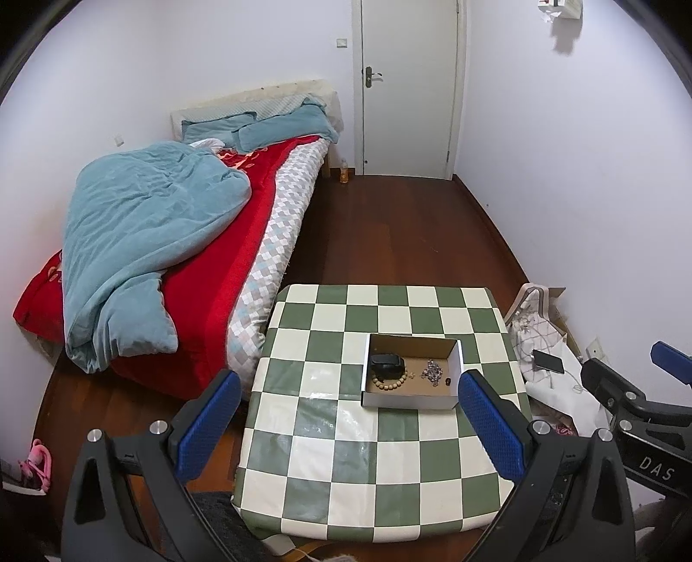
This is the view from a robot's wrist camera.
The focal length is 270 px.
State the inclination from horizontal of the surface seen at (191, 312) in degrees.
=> 5°
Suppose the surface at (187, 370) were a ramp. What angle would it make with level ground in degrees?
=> 74°
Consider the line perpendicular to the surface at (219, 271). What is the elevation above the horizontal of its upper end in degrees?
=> 83°
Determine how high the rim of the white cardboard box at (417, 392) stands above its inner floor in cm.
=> 7 centimetres
